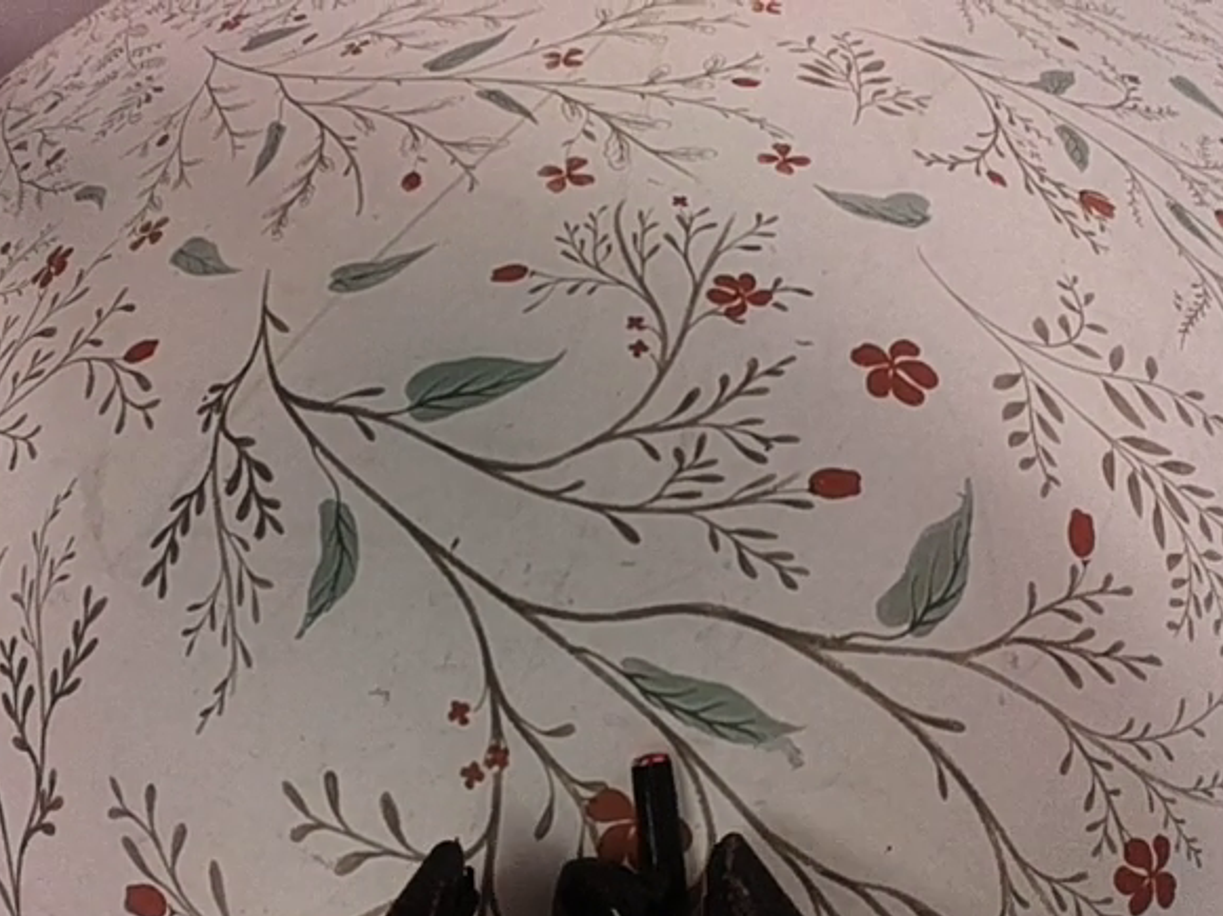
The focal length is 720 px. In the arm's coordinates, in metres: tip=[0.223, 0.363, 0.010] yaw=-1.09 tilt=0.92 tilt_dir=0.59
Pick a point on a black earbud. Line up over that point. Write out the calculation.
Black earbud: at (619, 914)
Where the gripper would land: (587, 869)
Error right in the image ≈ 0.005 m
Error up in the image ≈ -0.007 m
Image right, in the arm's axes = (cos(yaw), sin(yaw)) = (cos(-1.09), sin(-1.09)) = (0.462, -0.887)
Image up, in the arm's axes = (-sin(yaw), cos(yaw)) = (0.887, 0.462)
Move = error right * image right + error up * image up = 0.005 * (0.462, -0.887) + (-0.007) * (0.887, 0.462) = (-0.004, -0.008) m
New position = tip + move = (0.223, 0.363) + (-0.004, -0.008) = (0.219, 0.355) m
Length of the move = sqrt((-0.004)^2 + (-0.008)^2) = 0.009 m
Lined up to begin with (within 0.02 m)? 0.009 < 0.02, so yes
